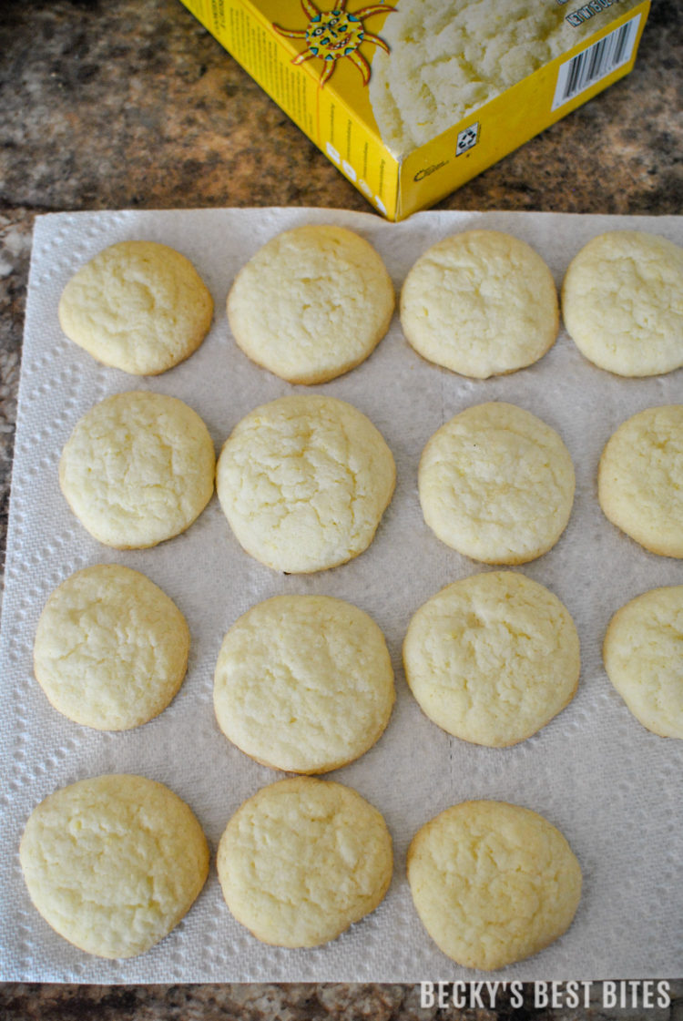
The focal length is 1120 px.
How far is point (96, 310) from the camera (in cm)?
40.7
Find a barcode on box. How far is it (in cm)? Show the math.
Location: (596, 62)
Edges: (553, 100), (639, 23)
Size in pixels = sqrt((639 - 553)^2 + (100 - 23)^2) = 115 px
Actual size: about 4.4 cm
Depth = focal length * actual size / size in pixels = 1120 * 4.4 / 115 = 42.9 cm
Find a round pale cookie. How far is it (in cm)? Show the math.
Location: (113, 862)
Edges: (22, 865), (208, 861)
Size in pixels = sqrt((208 - 22)^2 + (865 - 861)^2) = 186 px
Actual size: about 5.9 cm
Depth = focal length * actual size / size in pixels = 1120 * 5.9 / 186 = 35.5 cm
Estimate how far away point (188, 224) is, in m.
0.428
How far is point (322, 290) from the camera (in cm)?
40.5
